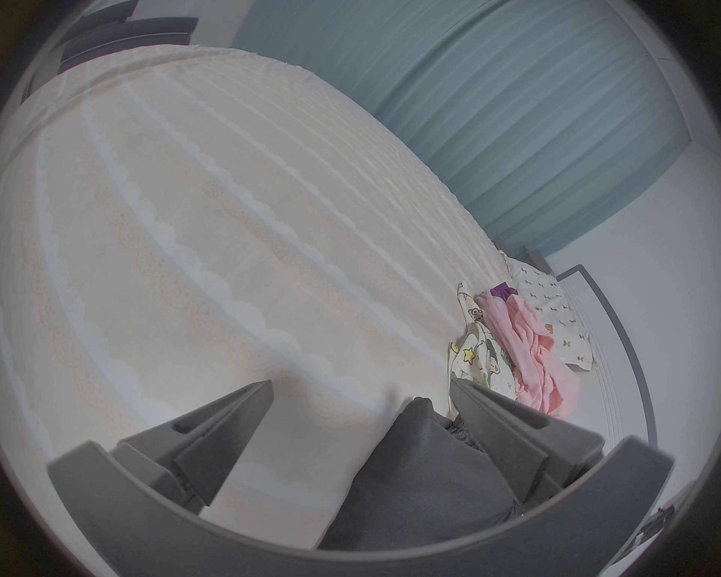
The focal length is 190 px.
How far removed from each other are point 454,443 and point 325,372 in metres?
0.125

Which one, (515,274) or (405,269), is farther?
(515,274)

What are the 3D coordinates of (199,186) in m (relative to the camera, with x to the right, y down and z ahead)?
(-0.135, -0.086, 0.124)

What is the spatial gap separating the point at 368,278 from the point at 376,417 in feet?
0.414

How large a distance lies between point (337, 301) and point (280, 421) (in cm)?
9.8

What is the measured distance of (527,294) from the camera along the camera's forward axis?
2.434ft

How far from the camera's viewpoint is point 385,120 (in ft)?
3.417

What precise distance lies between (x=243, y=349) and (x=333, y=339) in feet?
0.209

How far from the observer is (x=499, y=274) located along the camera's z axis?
69.2 cm

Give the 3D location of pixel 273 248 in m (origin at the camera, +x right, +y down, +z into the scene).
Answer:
(-0.068, -0.032, 0.146)

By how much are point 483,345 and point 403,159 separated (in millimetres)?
646

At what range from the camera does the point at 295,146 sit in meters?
0.234

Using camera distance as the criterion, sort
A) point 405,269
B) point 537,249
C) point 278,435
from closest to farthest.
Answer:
point 278,435 → point 405,269 → point 537,249

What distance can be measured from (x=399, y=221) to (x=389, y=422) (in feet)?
0.917

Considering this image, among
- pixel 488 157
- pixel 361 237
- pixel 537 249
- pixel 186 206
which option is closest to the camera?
pixel 186 206

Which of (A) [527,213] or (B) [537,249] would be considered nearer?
(A) [527,213]

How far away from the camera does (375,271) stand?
0.208m

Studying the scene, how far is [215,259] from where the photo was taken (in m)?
0.113

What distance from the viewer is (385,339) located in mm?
173

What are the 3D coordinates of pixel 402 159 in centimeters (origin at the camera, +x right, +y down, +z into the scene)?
(14.8, -44.8, 59.1)

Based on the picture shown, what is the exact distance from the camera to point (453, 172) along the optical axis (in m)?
1.111

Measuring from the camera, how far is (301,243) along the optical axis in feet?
0.543

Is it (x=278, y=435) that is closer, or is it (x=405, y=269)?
(x=278, y=435)
